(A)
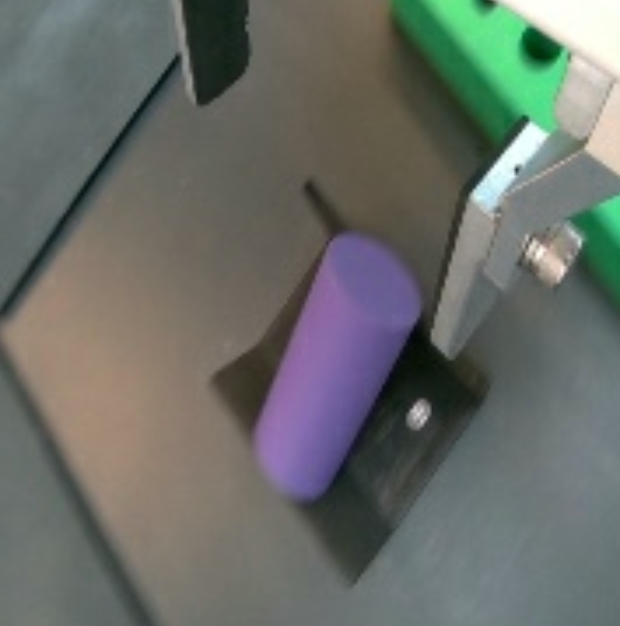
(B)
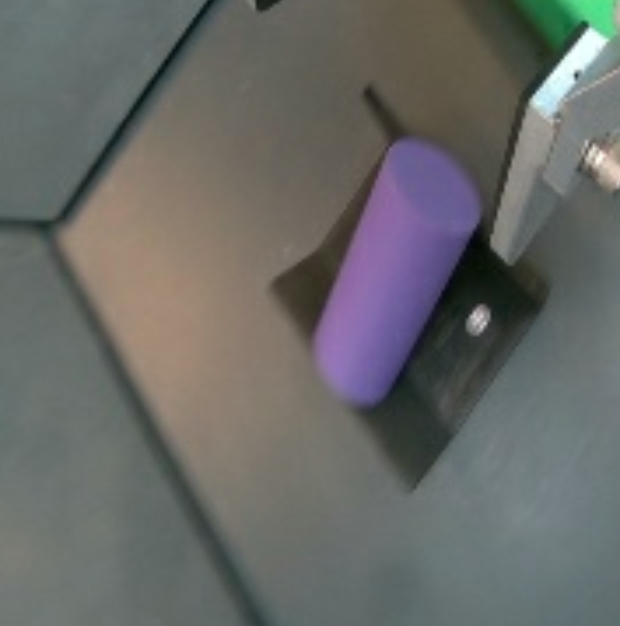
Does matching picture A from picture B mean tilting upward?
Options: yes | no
yes
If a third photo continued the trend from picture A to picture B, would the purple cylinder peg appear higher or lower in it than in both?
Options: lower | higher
higher
